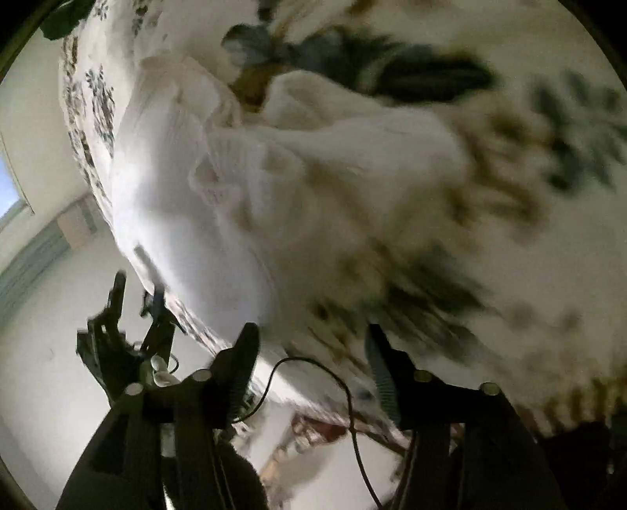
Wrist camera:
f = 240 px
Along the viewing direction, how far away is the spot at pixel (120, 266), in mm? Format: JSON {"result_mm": 1410}
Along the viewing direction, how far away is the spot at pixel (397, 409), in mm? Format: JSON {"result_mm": 64}
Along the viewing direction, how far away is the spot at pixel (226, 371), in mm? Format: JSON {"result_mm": 79}
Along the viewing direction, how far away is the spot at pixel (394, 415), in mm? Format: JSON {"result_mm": 67}
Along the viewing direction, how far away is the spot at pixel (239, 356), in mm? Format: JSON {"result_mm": 89}
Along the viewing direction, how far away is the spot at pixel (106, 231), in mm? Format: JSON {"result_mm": 1403}
